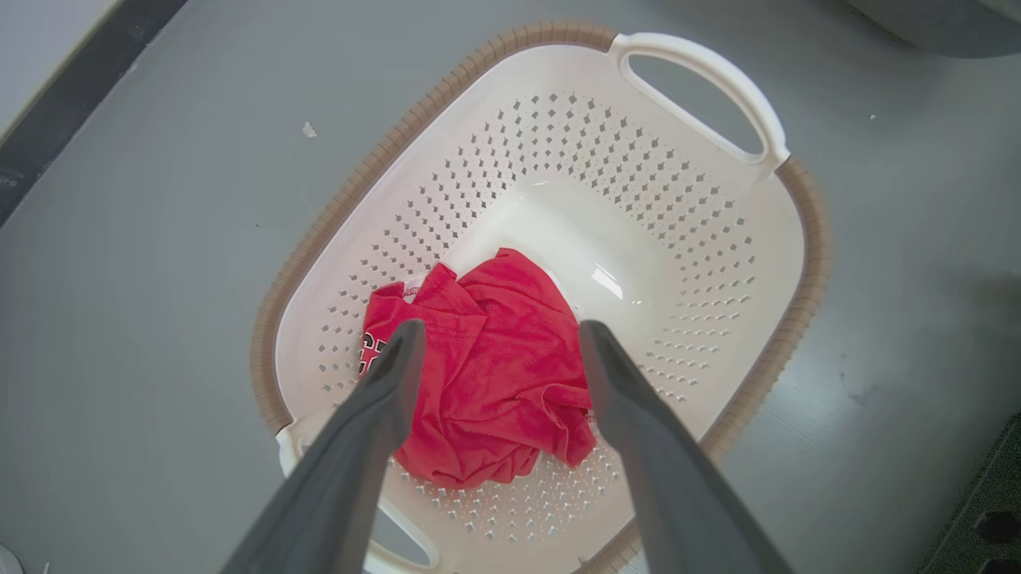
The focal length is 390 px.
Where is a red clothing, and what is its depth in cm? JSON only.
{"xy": [494, 375], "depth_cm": 28.1}
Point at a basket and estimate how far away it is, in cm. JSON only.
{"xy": [806, 264], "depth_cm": 19.0}
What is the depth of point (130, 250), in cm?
37.3
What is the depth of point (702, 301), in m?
0.259
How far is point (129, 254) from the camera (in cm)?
37.2
